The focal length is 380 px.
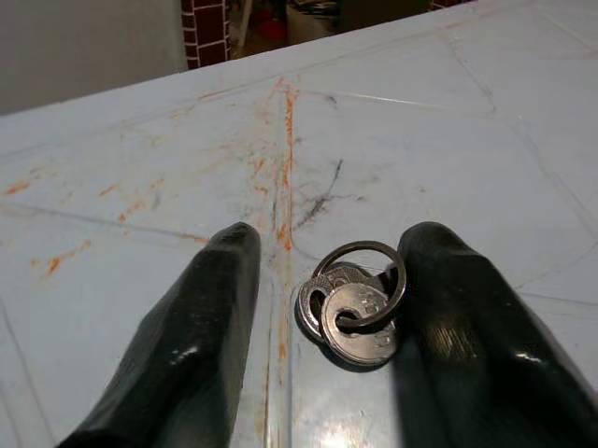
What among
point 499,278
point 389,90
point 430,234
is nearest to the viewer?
point 499,278

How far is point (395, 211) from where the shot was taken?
0.439ft

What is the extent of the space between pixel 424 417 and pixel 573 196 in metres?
0.117

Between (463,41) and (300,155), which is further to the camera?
(463,41)

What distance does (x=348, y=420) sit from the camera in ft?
0.273

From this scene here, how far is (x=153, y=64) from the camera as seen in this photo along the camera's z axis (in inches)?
21.36

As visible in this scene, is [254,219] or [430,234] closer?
[430,234]

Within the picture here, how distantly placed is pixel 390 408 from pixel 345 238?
5.2 cm

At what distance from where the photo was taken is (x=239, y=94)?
185mm

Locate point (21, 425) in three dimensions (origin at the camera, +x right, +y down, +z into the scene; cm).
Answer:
(-5.7, 4.2, 7.8)

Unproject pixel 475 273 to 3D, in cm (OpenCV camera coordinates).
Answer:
(3.5, 1.0, 7.6)

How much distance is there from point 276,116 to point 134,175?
0.069 metres

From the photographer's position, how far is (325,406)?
8.5 centimetres

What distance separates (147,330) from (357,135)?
0.126 m

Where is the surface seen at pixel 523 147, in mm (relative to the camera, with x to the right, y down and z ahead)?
(103, -34, 173)

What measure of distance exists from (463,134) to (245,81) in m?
0.111

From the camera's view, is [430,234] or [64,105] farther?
[64,105]

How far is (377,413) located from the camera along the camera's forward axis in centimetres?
8.5

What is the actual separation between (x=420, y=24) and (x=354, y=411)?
0.952 feet

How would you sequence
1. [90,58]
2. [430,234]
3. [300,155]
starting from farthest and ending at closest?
[90,58] > [300,155] > [430,234]

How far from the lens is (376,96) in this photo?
19.6 cm

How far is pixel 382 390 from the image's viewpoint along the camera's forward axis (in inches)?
3.49

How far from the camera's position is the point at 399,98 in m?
0.197
